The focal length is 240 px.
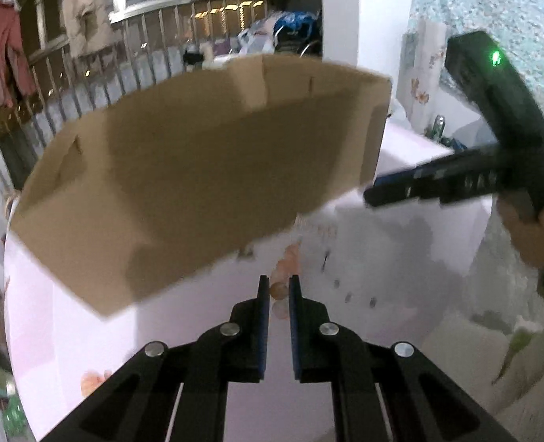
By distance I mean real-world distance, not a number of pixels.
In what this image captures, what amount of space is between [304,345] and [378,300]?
102 mm

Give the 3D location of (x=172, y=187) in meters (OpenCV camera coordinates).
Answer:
(-0.052, -0.018, 0.120)

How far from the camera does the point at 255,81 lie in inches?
13.07

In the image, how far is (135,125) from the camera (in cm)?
27.0

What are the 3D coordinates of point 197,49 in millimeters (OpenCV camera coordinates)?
(-692, -1562, 1750)

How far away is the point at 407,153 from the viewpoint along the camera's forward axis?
284 millimetres

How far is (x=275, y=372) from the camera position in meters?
0.125

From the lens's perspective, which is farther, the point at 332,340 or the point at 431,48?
the point at 431,48

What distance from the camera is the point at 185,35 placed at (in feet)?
5.239

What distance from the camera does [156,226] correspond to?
5.08 inches

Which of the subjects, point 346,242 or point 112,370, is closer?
point 112,370

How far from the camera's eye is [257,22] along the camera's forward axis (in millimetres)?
1429

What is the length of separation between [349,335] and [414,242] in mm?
150

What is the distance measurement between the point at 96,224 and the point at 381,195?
7.58 inches

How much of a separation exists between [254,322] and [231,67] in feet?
1.115

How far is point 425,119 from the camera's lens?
1253mm

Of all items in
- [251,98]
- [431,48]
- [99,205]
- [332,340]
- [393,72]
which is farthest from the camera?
[393,72]

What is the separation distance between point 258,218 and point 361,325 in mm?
103

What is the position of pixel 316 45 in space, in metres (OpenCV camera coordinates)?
(0.309, -1.275, 1.417)

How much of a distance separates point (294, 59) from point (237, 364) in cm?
32.2

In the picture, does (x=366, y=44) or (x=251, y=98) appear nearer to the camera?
(x=251, y=98)

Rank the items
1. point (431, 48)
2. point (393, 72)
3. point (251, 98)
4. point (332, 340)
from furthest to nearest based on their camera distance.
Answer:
point (393, 72), point (431, 48), point (251, 98), point (332, 340)

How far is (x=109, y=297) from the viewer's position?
138mm
